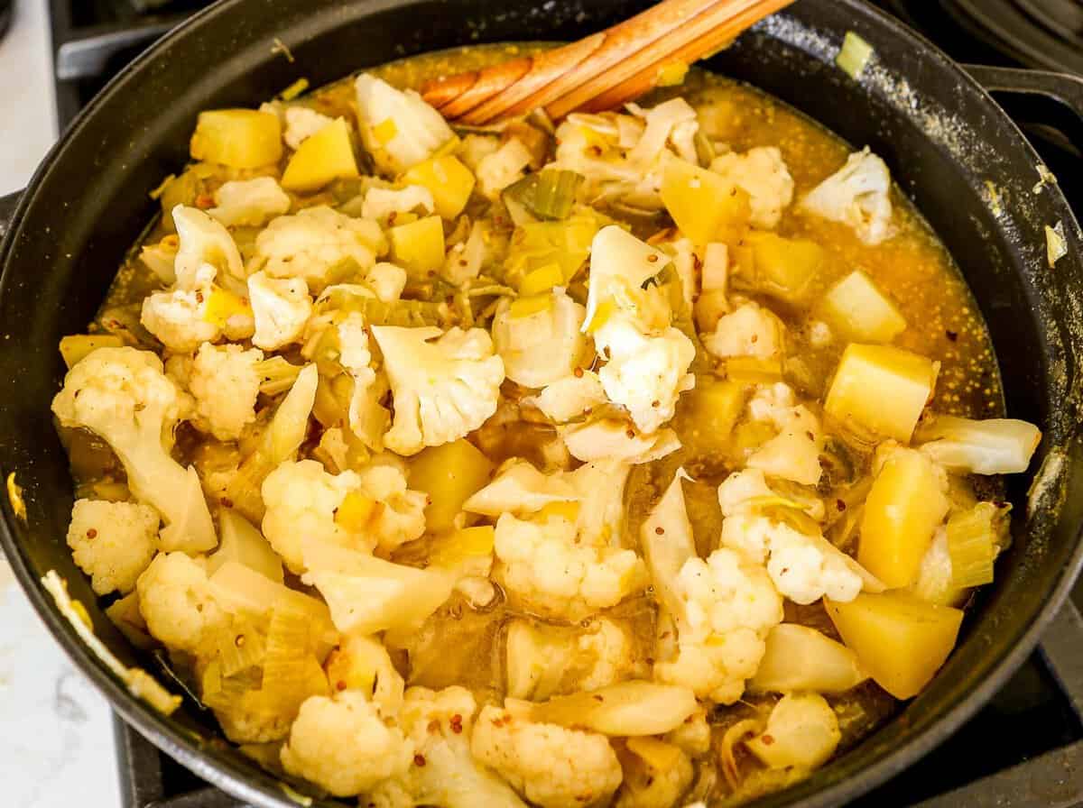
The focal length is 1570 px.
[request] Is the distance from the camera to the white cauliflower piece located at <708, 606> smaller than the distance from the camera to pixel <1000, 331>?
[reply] yes
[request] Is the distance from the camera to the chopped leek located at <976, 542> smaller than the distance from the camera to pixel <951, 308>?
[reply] yes
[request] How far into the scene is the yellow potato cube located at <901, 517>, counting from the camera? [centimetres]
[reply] 41.4
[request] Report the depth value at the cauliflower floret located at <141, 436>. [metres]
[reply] 0.413
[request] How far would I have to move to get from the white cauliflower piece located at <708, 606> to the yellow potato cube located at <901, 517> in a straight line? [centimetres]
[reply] 5.8
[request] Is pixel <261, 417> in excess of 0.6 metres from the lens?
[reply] no
